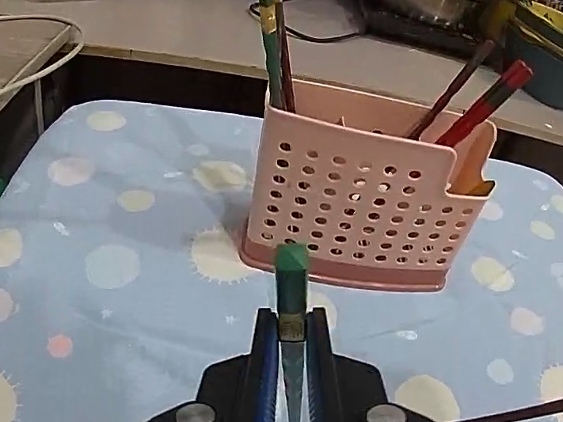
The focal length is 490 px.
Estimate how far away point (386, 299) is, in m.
0.400
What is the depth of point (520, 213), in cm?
54.7
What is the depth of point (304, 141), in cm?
33.2
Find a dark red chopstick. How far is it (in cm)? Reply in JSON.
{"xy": [517, 75], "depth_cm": 30.2}
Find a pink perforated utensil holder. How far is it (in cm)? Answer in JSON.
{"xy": [371, 207], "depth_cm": 36.0}
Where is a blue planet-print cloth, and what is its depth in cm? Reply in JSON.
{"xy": [103, 283], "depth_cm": 35.7}
